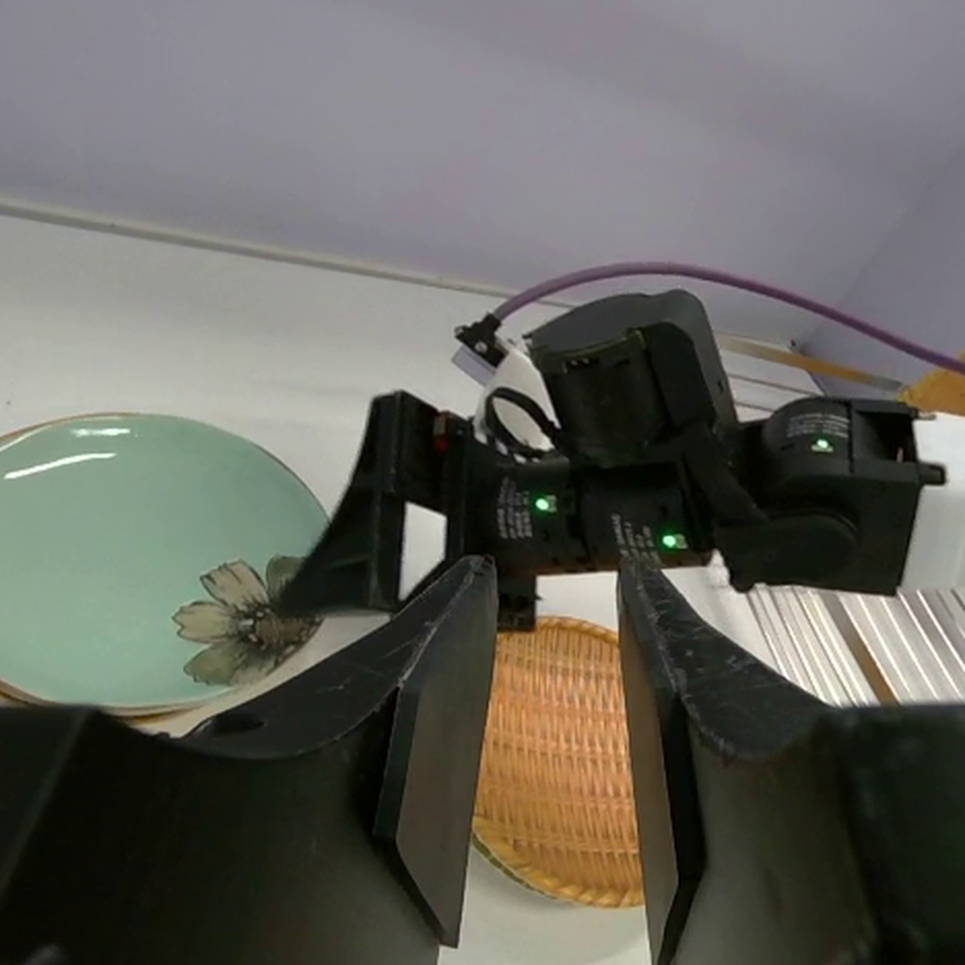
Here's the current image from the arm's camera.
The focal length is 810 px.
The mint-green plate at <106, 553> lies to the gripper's left.
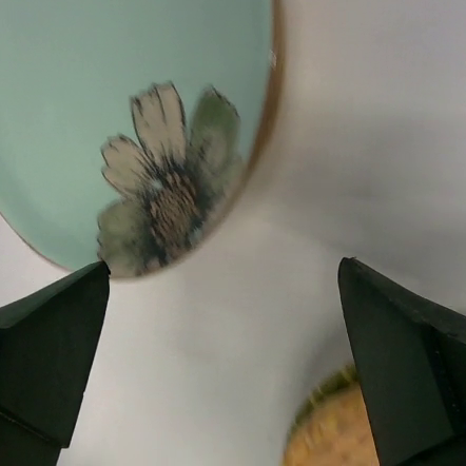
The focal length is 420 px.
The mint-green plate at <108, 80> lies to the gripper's left.
